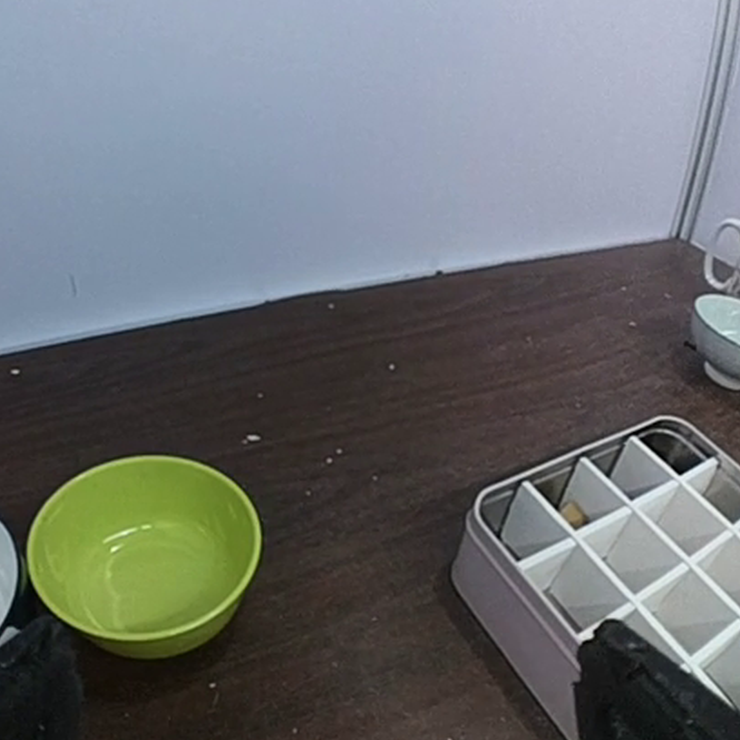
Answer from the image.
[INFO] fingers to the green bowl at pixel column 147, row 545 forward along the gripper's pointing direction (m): 0.176
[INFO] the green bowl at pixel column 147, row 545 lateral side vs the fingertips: left
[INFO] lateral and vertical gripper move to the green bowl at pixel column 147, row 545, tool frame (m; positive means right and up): -0.098, -0.141
